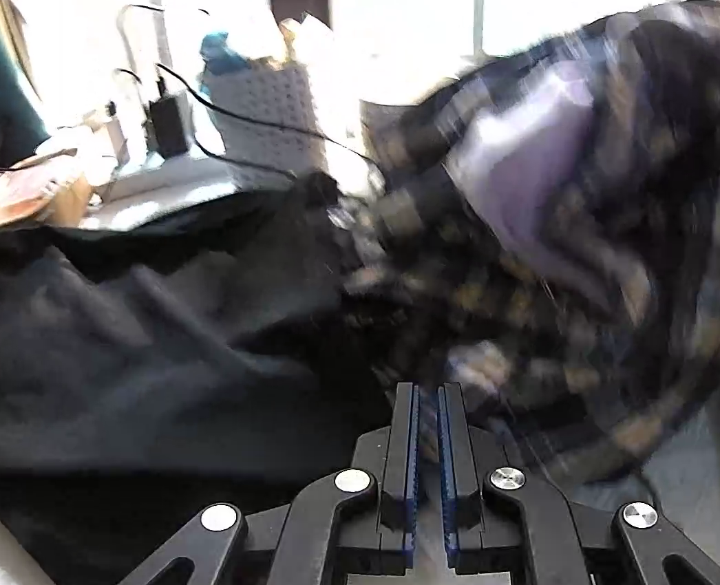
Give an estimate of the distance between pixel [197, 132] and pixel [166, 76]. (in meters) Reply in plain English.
Estimated: 0.074 m.
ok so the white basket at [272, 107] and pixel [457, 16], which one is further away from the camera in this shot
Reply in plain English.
Looks like pixel [457, 16].
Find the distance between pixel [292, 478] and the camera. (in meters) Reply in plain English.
I'd estimate 0.157 m.
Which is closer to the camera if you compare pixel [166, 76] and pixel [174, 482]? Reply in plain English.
Pixel [174, 482], I think.
